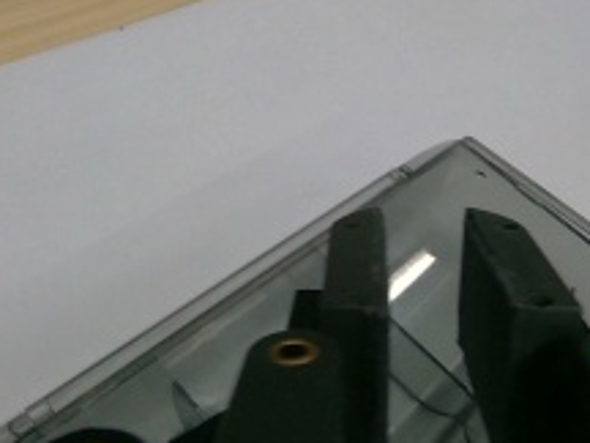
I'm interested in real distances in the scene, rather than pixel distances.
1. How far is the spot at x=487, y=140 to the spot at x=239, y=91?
A straight line from the spot at x=487, y=140 to the spot at x=239, y=91 would be 0.121 m long.
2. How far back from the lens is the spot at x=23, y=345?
From where the picture was taken, the spot at x=23, y=345 is about 0.192 m away.
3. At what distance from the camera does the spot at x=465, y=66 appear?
The spot at x=465, y=66 lies at roughly 0.317 m from the camera.
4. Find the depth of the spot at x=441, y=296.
Relative to the camera, the spot at x=441, y=296 sits at a depth of 0.220 m.
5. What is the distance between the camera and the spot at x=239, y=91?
The z-distance from the camera to the spot at x=239, y=91 is 0.279 m.
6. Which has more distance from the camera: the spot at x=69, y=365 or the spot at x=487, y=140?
Of the spot at x=487, y=140 and the spot at x=69, y=365, the more remote from the camera is the spot at x=487, y=140.
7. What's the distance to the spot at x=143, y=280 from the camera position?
The spot at x=143, y=280 has a depth from the camera of 0.211 m.
